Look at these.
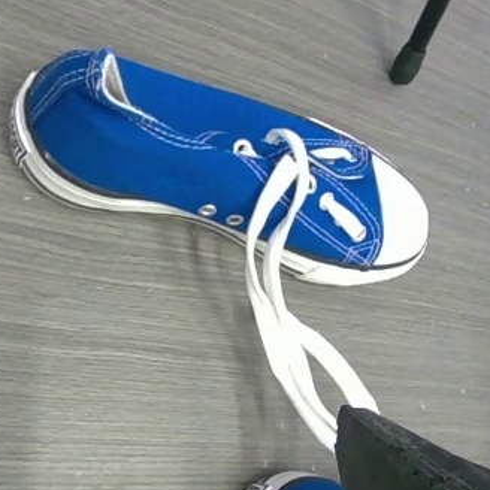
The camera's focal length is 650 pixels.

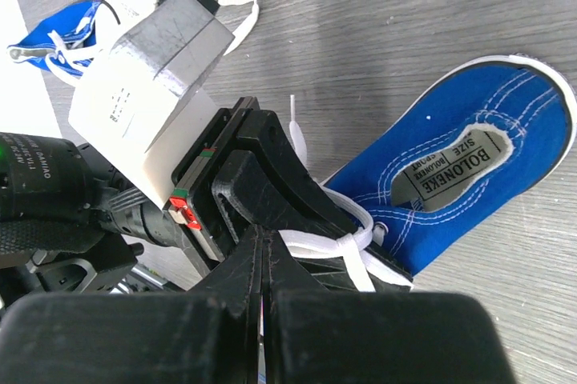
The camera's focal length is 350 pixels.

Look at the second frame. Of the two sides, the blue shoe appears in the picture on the right.
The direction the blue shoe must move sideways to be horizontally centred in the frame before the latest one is right.
